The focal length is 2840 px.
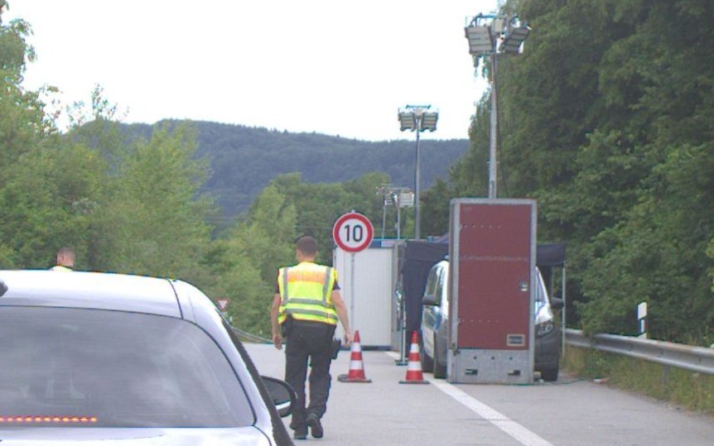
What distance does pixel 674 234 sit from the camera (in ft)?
162

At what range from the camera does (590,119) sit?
2398 inches

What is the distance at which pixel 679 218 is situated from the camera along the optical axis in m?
55.6

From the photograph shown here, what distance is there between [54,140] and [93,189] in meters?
1.56

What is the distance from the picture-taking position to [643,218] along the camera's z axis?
57.5 m

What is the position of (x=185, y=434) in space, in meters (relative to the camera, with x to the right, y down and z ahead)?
(-0.38, 0.47, 6.36)

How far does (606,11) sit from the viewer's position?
200ft

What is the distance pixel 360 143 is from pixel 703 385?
26.2ft

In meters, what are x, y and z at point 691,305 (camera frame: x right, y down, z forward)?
(5.41, 1.34, 46.39)

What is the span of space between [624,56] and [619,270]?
12.2 metres

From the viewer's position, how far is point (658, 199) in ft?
189

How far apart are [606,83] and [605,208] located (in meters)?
3.14

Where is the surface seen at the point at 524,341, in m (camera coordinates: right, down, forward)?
(2.44, 1.71, 41.50)

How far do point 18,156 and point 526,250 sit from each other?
72.8 ft

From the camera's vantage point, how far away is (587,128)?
60.9 meters

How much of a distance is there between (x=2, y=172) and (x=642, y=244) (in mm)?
13104

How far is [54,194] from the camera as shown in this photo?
60.7 metres

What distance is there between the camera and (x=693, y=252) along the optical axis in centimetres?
4773
